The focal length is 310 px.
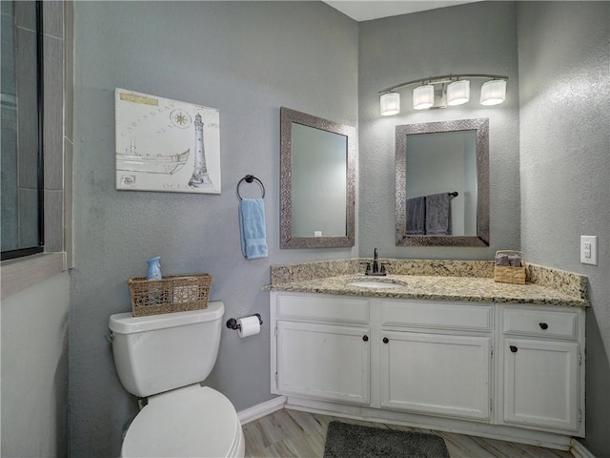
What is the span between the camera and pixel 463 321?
1.65 m

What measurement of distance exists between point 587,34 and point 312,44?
4.91ft

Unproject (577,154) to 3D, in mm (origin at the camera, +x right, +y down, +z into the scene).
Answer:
(1350, -371, 1555)

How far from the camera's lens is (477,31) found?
2.21 m

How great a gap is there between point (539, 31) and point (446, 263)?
152 centimetres

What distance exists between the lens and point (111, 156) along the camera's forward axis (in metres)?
1.46

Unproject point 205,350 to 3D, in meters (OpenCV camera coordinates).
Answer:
(-0.46, 0.56, 1.45)

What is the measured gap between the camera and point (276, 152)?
78.5 inches

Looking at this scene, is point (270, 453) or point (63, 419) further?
point (270, 453)

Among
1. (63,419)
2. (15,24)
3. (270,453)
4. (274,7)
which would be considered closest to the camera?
(15,24)

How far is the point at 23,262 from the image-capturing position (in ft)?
2.91

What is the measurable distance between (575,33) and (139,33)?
84.4 inches

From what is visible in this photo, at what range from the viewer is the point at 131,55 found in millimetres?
1503

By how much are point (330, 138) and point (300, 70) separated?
0.49 meters

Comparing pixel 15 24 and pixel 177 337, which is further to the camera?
pixel 177 337

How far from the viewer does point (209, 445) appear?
101cm

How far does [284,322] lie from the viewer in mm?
1902

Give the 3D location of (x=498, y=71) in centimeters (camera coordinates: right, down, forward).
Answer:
(134, -109, 217)

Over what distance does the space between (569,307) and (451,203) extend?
0.95 metres

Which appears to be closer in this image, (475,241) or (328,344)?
(328,344)

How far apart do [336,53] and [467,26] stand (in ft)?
3.07

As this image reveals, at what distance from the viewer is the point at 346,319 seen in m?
1.80

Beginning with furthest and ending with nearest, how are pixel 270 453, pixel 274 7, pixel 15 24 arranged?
1. pixel 274 7
2. pixel 270 453
3. pixel 15 24
